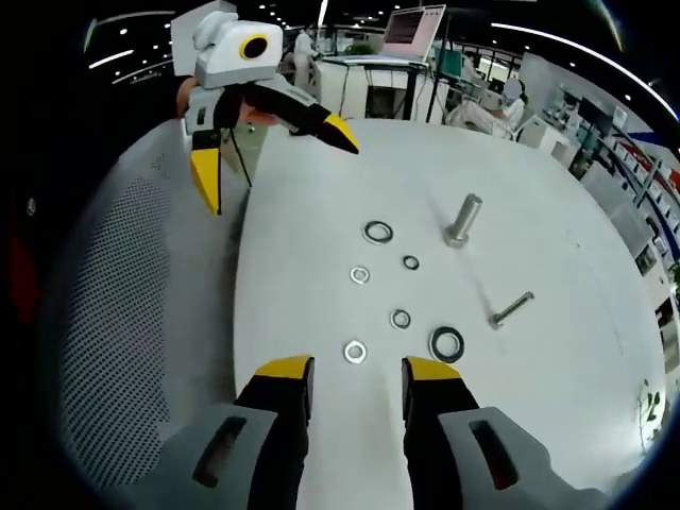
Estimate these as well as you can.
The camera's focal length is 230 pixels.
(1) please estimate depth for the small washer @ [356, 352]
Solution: Around 17.5 centimeters.
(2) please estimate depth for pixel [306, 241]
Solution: Around 24.3 centimeters.
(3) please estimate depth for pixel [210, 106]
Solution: Around 11.9 centimeters.
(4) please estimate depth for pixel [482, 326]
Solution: Around 18.8 centimeters.
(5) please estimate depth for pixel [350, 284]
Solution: Around 21.3 centimeters.
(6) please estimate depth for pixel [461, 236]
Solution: Around 23.5 centimeters.
